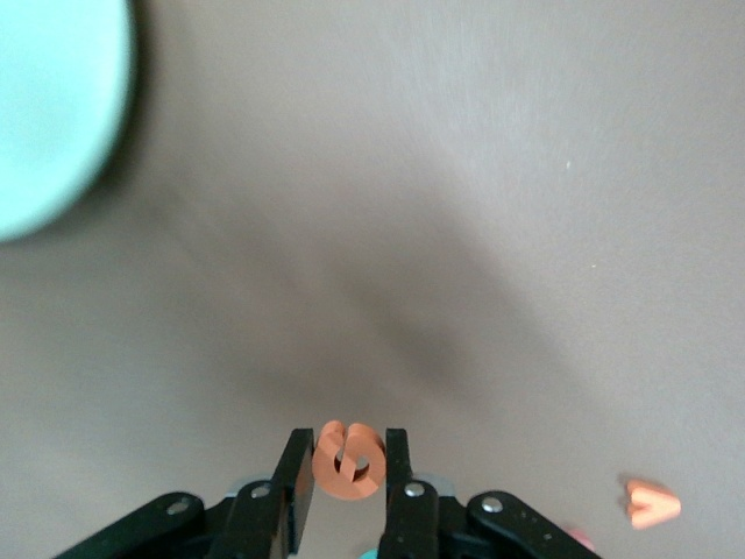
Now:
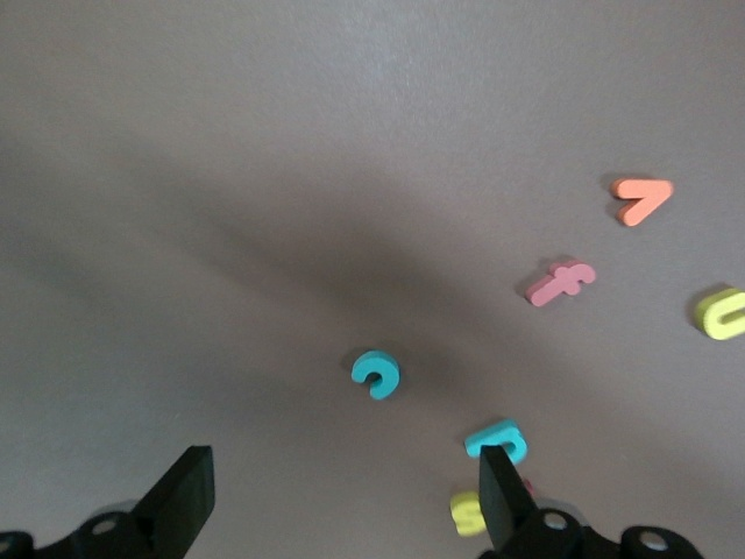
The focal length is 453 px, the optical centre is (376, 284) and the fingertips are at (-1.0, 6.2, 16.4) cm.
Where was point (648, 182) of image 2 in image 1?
[660, 495]
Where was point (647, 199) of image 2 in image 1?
[655, 511]
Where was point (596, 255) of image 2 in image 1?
[603, 536]
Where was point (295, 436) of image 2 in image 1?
out of view
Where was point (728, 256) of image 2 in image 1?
out of view
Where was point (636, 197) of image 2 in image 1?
[646, 503]
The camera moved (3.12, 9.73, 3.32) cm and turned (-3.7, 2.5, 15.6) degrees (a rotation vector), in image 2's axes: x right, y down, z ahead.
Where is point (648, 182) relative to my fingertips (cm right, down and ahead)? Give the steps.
In image 1: (660, 495)
Lens distortion: small
With the camera's turn undone = (660, 495) rotated by (3.7, -2.5, -15.6) degrees = (667, 379)
Disparity in y = 379 − 182 = 197 px
Pixels from centre = 379 − 284 = 95 px
Depth = (focal length × move down − pixels from centre × move ahead) / disparity = (453 × 9.73 − 95 × 3.32) / 197 = (4407.69 − 315.4) / 197 = 4092.29 / 197 = 20.8 cm
Right of the camera ≈ 12.7 cm
Down from the camera ≈ -4.8 cm
Offset = (right, down, depth) − fingertips = (12.7, -4.8, 20.8) − (-1.0, 6.2, 16.4) = (13.7, -11.0, 4.4) cm
Would the fingertips close on that exact spot? no
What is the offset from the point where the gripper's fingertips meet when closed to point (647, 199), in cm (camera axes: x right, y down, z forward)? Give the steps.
In image 1: (655, 511)
Lens distortion: small
With the camera's turn undone = (655, 511) rotated by (3.7, -2.5, -15.6) degrees = (666, 395)
Disparity in y = 395 − 199 = 196 px
Pixels from centre = 395 − 284 = 111 px
Depth = (focal length × move down − pixels from centre × move ahead) / disparity = (453 × 9.73 − 111 × 3.32) / 196 = (4407.69 − 368.52) / 196 = 4039.17 / 196 = 20.6 cm
Right of the camera ≈ 12.5 cm
Down from the camera ≈ -3.9 cm
Offset = (right, down, depth) − fingertips = (12.5, -3.9, 20.6) − (-1.0, 6.2, 16.4) = (13.5, -10.1, 4.2) cm
Would the fingertips close on that exact spot? no
